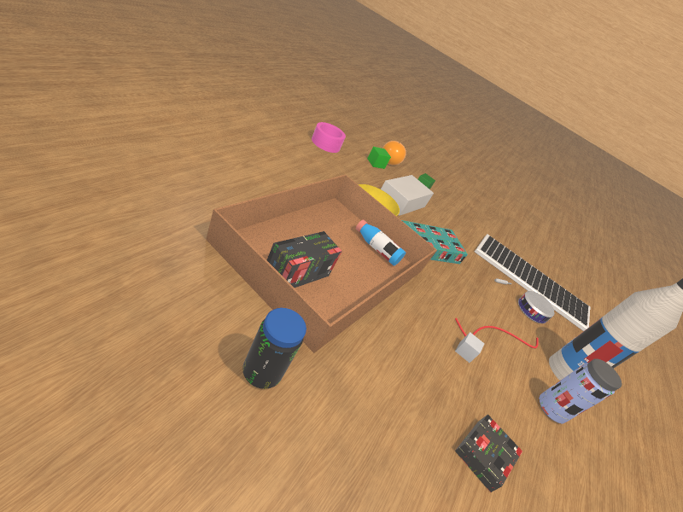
Which is the far one, the box at (489,453) or the keyboard at (534,281)? keyboard
Which is the far one, the point at (148,192) or the point at (264,391)? point at (148,192)
Which is the far one, the jar at (580,391) or the point at (278,24)? point at (278,24)
Which is the far one, the point at (318,322) or the point at (518,338)? point at (518,338)
Which is the far one, the point at (592,287) or the point at (479,289)? point at (592,287)
